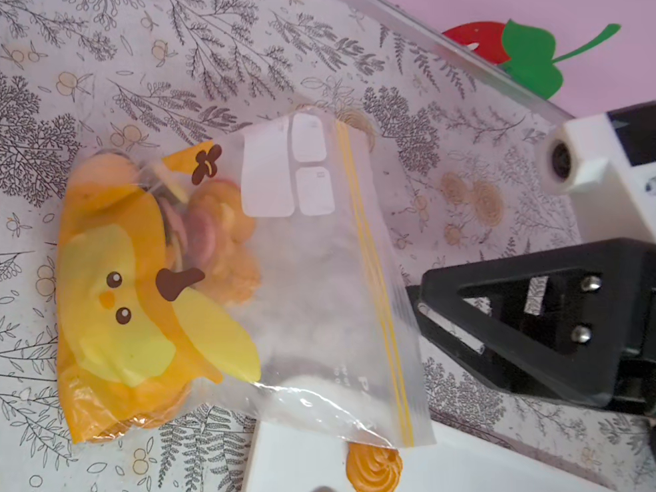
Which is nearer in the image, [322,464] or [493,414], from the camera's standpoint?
[322,464]

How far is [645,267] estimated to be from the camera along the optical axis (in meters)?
0.220

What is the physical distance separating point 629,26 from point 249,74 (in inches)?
13.59

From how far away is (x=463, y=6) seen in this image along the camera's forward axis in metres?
0.454

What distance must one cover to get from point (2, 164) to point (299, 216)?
0.548 ft

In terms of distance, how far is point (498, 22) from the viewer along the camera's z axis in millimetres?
472

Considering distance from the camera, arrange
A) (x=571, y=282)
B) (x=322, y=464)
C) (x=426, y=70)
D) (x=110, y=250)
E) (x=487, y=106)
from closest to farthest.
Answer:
1. (x=110, y=250)
2. (x=571, y=282)
3. (x=322, y=464)
4. (x=426, y=70)
5. (x=487, y=106)

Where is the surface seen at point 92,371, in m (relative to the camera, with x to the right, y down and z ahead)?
(-0.114, 0.058, 0.193)

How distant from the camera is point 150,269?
20.0 cm

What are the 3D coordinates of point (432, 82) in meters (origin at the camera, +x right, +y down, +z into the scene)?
(0.083, -0.133, 0.453)

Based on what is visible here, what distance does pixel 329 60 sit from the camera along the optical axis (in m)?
0.385

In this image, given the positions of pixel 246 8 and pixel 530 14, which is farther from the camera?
pixel 530 14

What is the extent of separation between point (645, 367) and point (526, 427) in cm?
22.5

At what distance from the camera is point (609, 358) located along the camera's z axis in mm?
206

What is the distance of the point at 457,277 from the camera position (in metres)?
0.237

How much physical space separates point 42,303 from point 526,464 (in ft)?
1.244

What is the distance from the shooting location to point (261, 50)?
346 mm

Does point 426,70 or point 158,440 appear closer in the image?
point 158,440

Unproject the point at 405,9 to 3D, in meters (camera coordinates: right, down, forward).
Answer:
(0.059, -0.192, 0.448)

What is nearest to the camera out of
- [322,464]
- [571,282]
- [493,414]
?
[571,282]

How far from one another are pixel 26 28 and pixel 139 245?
158mm

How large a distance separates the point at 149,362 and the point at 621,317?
0.638ft

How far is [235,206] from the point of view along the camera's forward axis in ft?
0.750
